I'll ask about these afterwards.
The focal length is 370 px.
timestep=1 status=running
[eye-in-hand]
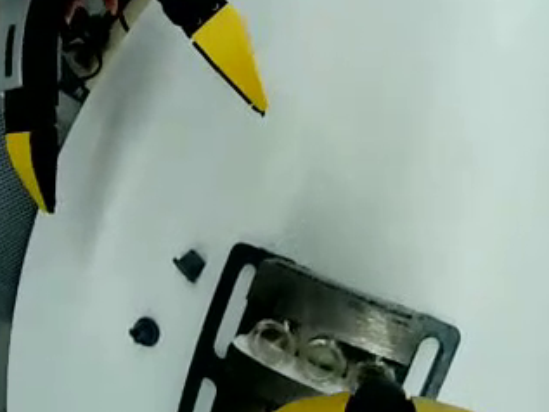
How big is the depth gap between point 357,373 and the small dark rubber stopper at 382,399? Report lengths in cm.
2.9
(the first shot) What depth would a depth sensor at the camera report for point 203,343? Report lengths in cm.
20.1
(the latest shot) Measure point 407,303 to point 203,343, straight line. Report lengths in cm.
11.9
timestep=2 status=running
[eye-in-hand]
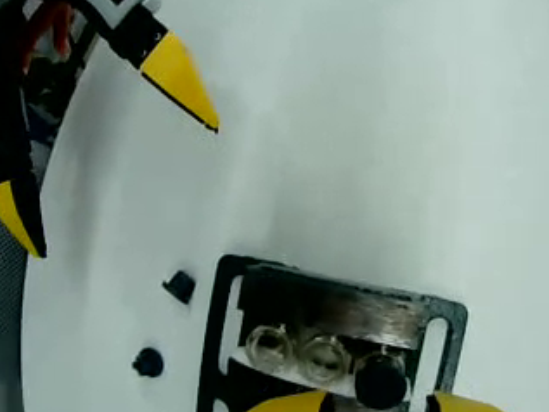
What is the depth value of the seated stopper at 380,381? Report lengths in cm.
11.4
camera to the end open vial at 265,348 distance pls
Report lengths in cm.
14.3
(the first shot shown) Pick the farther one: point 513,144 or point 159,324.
point 159,324
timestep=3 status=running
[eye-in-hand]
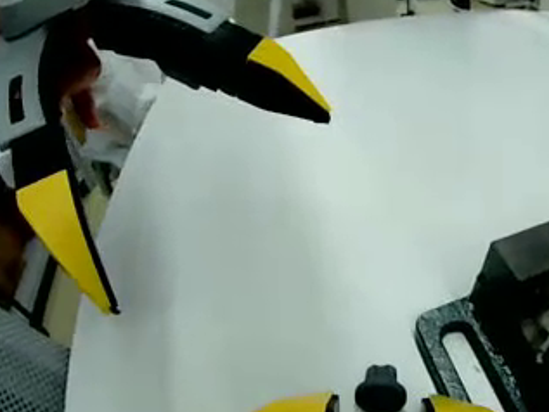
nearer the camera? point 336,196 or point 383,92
point 336,196
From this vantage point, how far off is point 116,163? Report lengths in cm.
79.9
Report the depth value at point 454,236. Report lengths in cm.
16.6
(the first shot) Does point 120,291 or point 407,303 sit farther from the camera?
point 120,291
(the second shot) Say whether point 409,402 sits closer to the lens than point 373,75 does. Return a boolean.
true
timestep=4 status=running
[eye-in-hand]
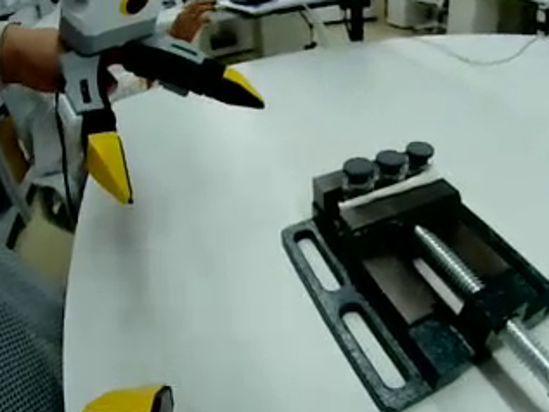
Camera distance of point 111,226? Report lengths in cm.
31.7
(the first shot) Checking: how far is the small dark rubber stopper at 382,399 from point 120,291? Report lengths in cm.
18.1
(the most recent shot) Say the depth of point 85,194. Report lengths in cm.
37.3
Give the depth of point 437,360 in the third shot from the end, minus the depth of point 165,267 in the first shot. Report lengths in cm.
-5.7
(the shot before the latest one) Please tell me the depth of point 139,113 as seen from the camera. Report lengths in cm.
70.2
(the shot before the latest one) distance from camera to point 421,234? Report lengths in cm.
17.2
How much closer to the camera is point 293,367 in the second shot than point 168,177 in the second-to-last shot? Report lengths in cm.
14.0
